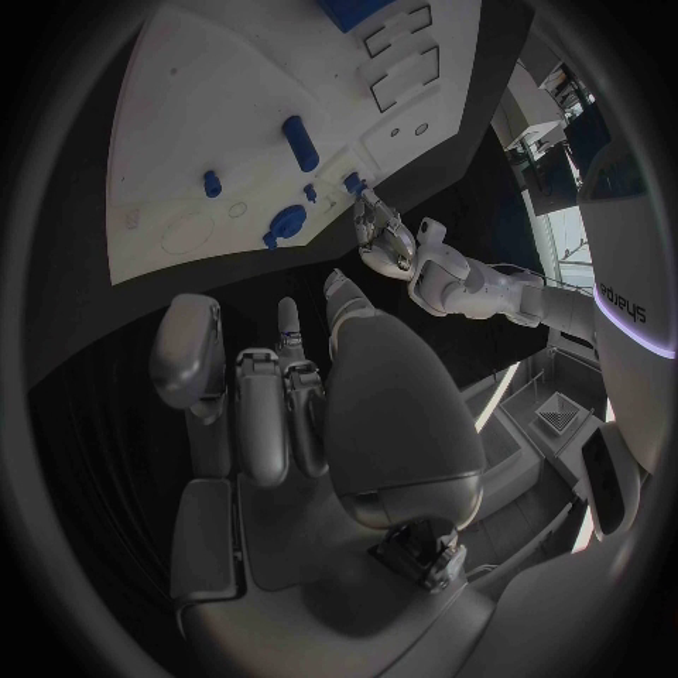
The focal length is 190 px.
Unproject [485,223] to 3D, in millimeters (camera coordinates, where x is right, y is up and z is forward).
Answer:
(1058, 645, 985)

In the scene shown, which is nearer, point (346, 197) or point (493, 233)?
point (346, 197)

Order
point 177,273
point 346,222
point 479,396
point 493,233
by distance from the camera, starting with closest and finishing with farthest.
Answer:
point 177,273 → point 346,222 → point 493,233 → point 479,396

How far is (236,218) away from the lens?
8.06 inches

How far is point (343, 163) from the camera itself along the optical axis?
0.686 feet

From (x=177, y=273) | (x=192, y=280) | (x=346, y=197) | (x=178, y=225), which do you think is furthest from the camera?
(x=346, y=197)

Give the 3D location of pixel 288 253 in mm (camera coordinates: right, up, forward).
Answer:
(-113, 170, 445)

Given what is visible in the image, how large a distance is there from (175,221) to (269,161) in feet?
0.349

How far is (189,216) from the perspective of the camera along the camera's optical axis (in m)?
0.148

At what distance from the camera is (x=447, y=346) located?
3.857ft

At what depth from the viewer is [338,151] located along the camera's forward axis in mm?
191

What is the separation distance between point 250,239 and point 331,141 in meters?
0.175

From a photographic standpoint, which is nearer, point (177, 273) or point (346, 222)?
point (177, 273)

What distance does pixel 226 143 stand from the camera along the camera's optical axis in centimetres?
9.7

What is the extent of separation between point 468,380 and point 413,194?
4.028ft

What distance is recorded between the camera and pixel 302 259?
0.555 meters

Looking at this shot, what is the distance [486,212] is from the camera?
3.125 feet

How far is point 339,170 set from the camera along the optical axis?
0.220 meters

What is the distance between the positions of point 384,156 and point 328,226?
210 mm

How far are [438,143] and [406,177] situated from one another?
0.364 feet

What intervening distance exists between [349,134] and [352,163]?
5.0 cm

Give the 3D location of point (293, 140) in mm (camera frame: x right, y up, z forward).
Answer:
(-32, 122, 113)
